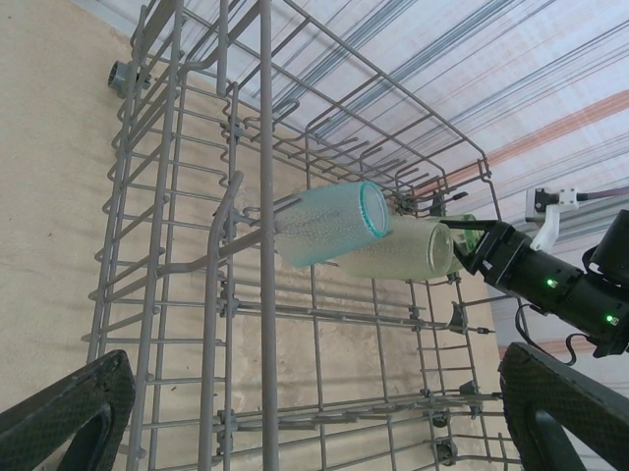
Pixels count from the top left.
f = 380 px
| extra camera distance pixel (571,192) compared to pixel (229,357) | 6.8 centimetres |
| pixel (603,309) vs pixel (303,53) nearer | pixel (603,309) |
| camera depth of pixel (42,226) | 29.7 centimetres |
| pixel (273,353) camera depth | 12.1 centimetres |
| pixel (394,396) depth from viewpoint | 51.2 centimetres |
